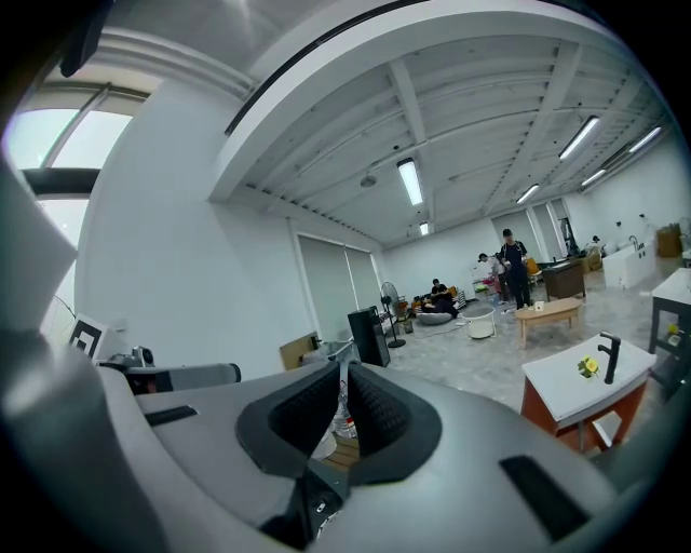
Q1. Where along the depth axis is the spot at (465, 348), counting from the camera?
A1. 2.221 metres

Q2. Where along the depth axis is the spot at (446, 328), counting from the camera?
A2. 3.343 metres

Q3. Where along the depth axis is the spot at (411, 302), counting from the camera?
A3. 5.432 metres

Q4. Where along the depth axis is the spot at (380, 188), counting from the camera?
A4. 2.474 metres

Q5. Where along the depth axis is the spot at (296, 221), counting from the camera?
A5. 2.449 metres

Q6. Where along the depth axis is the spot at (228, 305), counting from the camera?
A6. 1.322 metres

